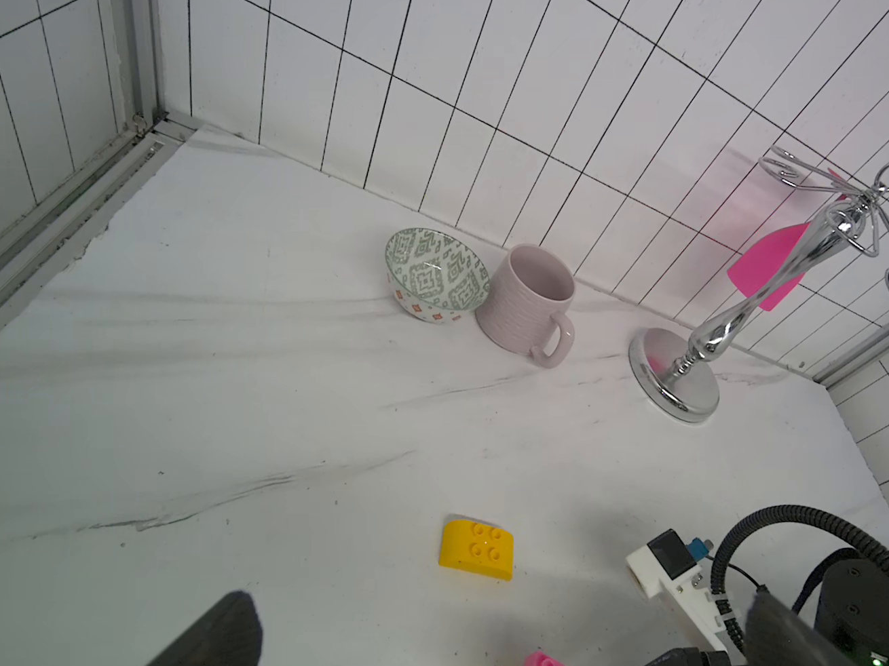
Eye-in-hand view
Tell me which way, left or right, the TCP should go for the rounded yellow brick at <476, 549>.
Left

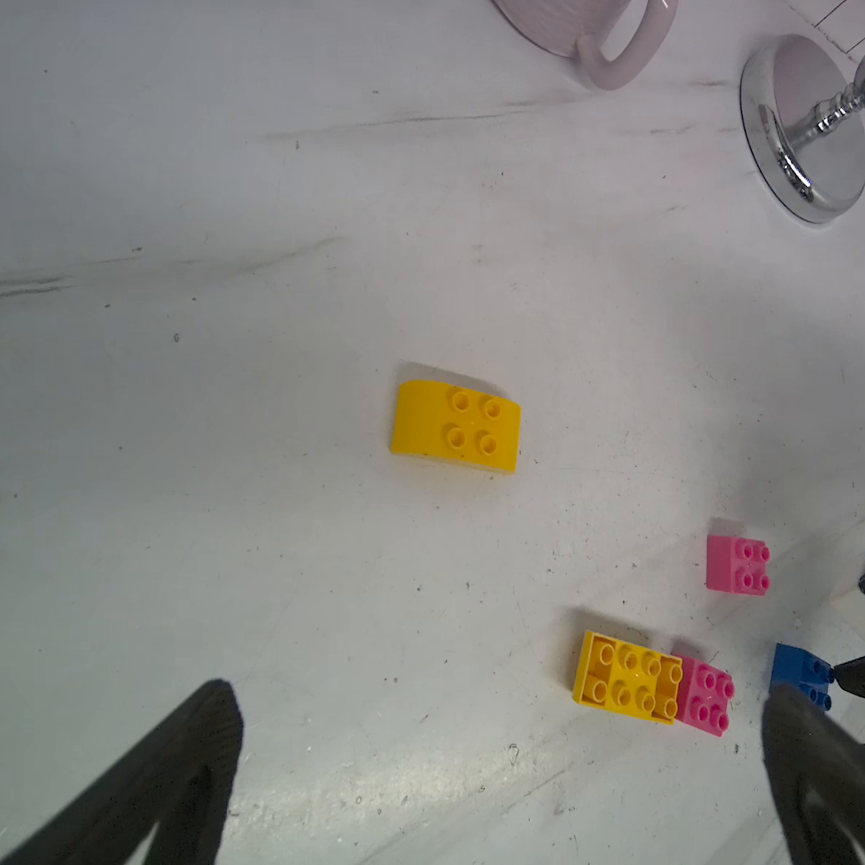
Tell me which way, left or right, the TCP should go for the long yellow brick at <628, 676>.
Right

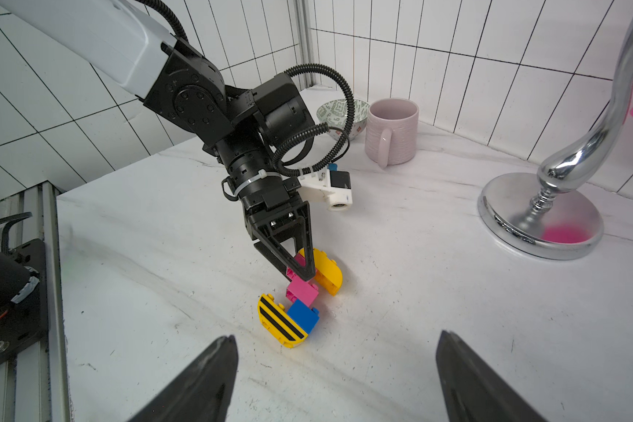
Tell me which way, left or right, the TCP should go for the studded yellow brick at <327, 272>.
Left

